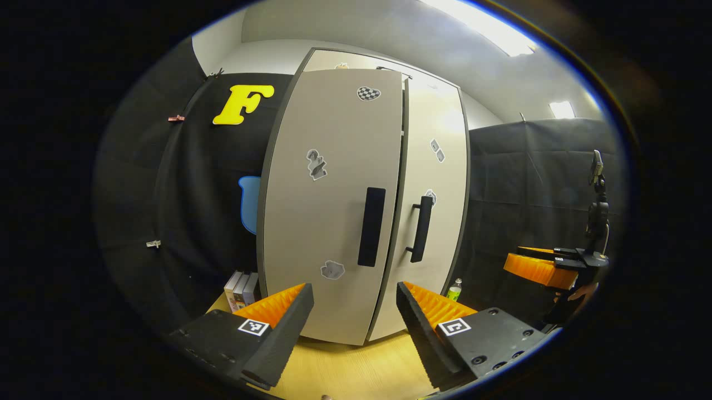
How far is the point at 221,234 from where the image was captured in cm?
72.4

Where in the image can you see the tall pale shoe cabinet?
(361, 61)

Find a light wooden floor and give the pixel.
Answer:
(356, 367)

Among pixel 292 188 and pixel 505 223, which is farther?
pixel 505 223

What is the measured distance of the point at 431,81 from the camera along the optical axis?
448 mm

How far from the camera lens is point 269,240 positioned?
0.35 m

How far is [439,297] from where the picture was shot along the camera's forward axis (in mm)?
105

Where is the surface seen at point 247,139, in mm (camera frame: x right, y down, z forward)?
(-560, -374, 742)

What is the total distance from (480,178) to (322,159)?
4.272ft

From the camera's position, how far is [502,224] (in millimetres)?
957

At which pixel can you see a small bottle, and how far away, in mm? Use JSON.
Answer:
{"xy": [454, 289], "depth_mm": 718}

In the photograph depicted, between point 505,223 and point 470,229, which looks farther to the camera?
point 470,229

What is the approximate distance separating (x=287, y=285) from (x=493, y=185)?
1.42 m

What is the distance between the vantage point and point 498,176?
994mm

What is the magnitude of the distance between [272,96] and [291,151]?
2.569ft

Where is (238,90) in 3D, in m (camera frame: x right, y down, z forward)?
(-0.677, -0.747, 0.654)

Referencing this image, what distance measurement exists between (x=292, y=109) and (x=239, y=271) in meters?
0.69

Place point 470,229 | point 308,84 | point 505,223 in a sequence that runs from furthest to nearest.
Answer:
point 470,229, point 505,223, point 308,84

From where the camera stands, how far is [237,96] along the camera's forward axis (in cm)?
66.3

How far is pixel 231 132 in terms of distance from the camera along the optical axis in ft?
2.27
